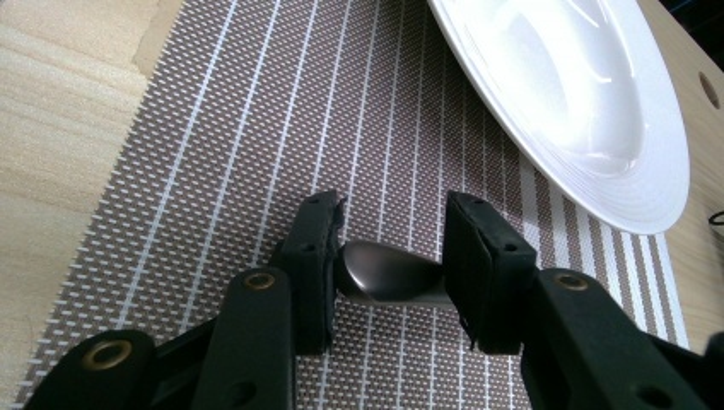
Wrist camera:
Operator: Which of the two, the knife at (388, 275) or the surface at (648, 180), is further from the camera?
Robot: The surface at (648, 180)
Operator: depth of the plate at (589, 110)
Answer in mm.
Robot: 219 millimeters
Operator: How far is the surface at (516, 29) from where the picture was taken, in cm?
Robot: 20.7 centimeters
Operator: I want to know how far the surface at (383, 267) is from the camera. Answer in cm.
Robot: 8.9 centimeters
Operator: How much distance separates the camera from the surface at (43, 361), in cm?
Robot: 7.2 centimeters
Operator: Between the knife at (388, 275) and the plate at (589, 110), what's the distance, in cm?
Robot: 19.8 centimeters
